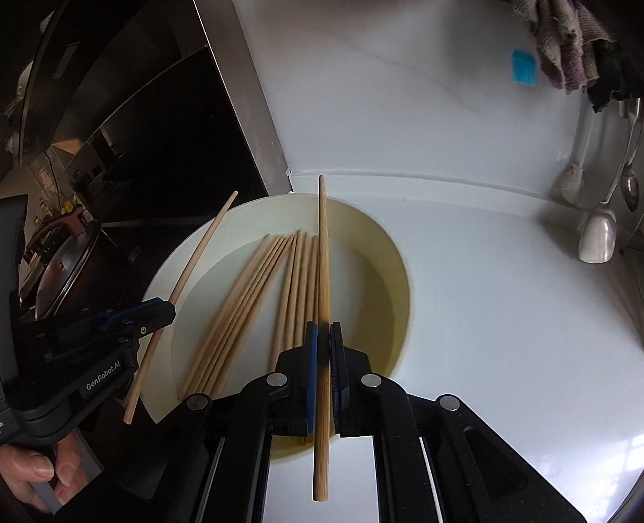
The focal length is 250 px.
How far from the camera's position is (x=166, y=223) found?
1.627ft

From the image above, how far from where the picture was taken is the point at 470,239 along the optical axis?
11.84 inches

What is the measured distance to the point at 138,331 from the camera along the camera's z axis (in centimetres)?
12.4

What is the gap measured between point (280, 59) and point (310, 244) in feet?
0.880

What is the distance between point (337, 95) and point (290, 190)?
19.1cm

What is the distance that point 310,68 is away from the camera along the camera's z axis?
0.873ft

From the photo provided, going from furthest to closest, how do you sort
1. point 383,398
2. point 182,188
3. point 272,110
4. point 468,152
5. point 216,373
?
point 182,188, point 272,110, point 468,152, point 216,373, point 383,398

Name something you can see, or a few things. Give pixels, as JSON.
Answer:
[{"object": "small blue brush", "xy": [523, 67]}]

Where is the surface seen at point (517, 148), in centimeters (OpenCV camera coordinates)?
(27.4, -16.3, 24.7)

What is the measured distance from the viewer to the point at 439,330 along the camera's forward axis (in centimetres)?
23.5

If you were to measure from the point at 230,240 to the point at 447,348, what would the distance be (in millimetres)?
296

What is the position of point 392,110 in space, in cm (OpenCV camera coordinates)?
(9.4, -20.4, 28.4)

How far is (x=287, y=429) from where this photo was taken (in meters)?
0.063

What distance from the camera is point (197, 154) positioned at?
1.084 ft

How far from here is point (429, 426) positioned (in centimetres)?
6.1

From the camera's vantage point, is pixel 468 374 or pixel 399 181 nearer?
pixel 468 374

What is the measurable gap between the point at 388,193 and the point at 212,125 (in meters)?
0.281

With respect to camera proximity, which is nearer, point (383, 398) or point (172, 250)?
point (383, 398)
